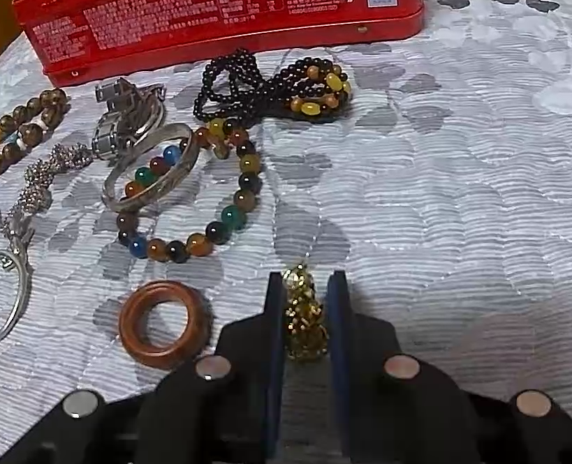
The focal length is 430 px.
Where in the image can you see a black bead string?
(270, 88)

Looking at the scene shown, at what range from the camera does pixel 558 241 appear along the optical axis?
121 millimetres

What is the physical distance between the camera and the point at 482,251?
127 mm

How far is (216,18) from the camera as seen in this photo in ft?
0.668

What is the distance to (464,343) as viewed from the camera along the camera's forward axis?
4.40 inches

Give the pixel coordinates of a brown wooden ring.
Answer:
(163,324)

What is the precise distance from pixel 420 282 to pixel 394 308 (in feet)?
0.038

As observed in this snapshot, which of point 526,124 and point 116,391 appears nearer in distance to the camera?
point 116,391

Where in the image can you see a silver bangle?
[151, 172]

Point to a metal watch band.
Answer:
(123, 116)

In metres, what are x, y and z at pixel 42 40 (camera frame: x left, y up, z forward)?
(0.156, 0.115, 0.220)

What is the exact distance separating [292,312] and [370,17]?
0.158 meters

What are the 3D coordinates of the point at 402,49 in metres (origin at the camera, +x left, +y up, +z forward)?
(-0.059, 0.091, 0.197)

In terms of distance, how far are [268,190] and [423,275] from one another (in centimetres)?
6.5

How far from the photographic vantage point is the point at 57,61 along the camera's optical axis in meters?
0.233

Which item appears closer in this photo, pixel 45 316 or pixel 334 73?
pixel 45 316

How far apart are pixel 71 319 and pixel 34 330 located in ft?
0.062

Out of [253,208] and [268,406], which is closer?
[268,406]

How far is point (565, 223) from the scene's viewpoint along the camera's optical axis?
0.407 ft

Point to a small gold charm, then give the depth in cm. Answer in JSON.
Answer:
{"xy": [305, 319], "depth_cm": 11.2}

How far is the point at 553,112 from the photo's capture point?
0.502ft

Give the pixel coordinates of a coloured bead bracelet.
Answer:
(200, 207)

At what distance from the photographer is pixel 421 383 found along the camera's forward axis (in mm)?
69
